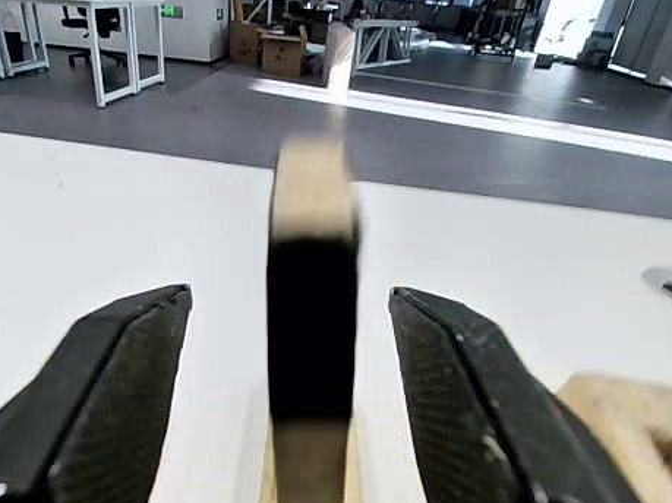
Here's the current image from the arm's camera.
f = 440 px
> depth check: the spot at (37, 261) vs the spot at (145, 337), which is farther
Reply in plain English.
Looking at the spot at (37, 261) and the spot at (145, 337), the one further back is the spot at (37, 261).
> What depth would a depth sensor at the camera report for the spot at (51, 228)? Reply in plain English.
From the lens, the spot at (51, 228) is about 31.2 centimetres away.
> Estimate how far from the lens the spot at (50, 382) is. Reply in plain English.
The distance from the camera to the spot at (50, 382) is 5.7 centimetres.
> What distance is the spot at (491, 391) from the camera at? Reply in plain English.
The picture puts the spot at (491, 391) at a depth of 6.0 centimetres.
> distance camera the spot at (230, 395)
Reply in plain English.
Looking through the camera, the spot at (230, 395) is about 20.1 centimetres away.
